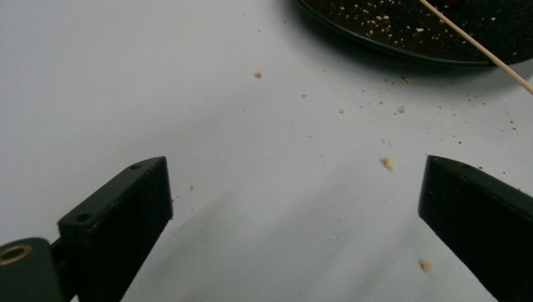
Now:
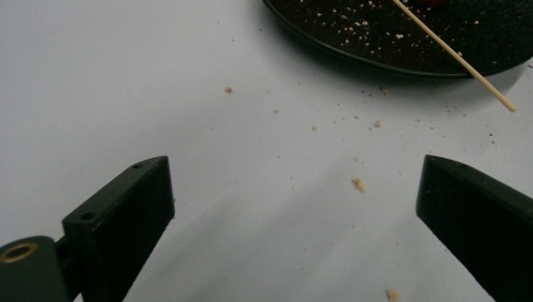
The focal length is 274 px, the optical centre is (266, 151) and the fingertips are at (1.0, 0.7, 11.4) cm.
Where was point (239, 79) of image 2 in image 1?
[267, 66]
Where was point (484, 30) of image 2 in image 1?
[501, 26]
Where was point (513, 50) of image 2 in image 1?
[530, 44]
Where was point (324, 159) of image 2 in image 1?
[353, 140]
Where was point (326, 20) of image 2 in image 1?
[349, 13]
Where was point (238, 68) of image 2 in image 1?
[265, 56]
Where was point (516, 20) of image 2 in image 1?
[531, 17]
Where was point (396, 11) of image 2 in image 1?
[415, 8]
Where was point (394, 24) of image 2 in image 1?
[413, 19]
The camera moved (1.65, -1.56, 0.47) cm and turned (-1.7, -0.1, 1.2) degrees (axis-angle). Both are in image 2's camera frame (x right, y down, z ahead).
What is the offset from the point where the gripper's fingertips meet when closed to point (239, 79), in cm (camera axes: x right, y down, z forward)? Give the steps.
Same point in image 1: (267, 66)
Lens distortion: small
With the camera's turn undone = (267, 66) rotated by (1.7, 0.1, -1.2) degrees = (266, 57)
Shift in x = 266 - 239 = 27 px
Pixels from centre = 266 - 266 = 0 px
Depth = (focal length · move right - pixels from centre · move ahead) / shift = (274 · 1.65 - 0 · 0.47) / 27 = (452.1 - 0) / 27 = 452.1 / 27 = 16.7 cm
Right of the camera = (x - centre x) · depth / focal length = (239 - 266) · 16.7 / 274 = -1.6 cm
Down from the camera = (y - centre y) · depth / focal length = (79 - 151) · 16.7 / 274 = -4.4 cm
Offset = (right, down, depth) - fingertips = (-1.6, -4.4, 16.7) - (1.0, 0.7, 11.4) = (-2.6, -5.1, 5.3) cm
Between the fingers? no
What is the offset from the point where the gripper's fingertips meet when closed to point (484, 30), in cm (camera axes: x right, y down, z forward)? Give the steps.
Same point in image 1: (501, 26)
Lens distortion: small
With the camera's turn undone = (501, 26) rotated by (1.7, 0.1, -1.2) degrees = (502, 11)
Shift in y = 11 - 30 = -19 px
Pixels from centre = 11 - 151 = -140 px
Depth = (focal length · move down - pixels from centre · move ahead) / shift = (274 · (-1.56) - (-140) · 0.47) / (-19) = (-427.44 - (-65.8)) / (-19) = -361.64 / (-19) = 19.0 cm
Right of the camera ≈ 15.3 cm
Down from the camera ≈ -8.5 cm
Offset = (right, down, depth) - fingertips = (15.3, -8.5, 19.0) - (1.0, 0.7, 11.4) = (14.3, -9.2, 7.6) cm
Between the fingers? no
